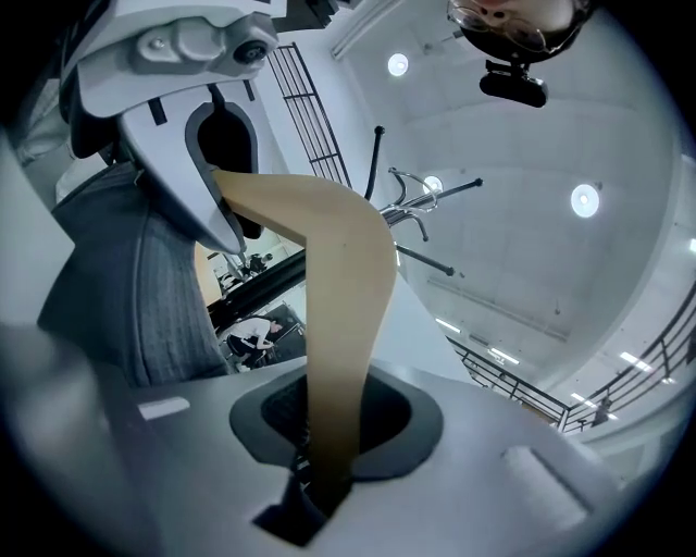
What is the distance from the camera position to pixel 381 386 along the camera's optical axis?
0.226 feet

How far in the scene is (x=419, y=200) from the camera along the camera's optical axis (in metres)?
0.405

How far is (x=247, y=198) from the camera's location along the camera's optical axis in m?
0.077

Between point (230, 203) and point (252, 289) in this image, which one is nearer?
point (230, 203)

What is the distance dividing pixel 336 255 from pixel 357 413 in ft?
0.276

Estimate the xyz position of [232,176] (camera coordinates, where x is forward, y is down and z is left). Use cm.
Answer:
(7.9, -6.1, 6.9)

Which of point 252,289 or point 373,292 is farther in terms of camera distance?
point 252,289

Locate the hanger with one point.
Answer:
(344, 316)

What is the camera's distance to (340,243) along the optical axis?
86mm

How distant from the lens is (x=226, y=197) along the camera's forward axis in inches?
2.93

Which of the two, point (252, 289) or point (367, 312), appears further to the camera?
point (252, 289)

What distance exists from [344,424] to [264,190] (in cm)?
14.9

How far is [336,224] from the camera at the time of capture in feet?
0.293

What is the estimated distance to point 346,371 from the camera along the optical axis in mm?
72

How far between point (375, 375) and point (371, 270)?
5.3cm

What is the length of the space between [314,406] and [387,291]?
0.229 ft

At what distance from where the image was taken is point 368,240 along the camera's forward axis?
0.283 feet

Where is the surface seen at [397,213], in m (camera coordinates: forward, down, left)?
(0.402, -0.165, -0.135)
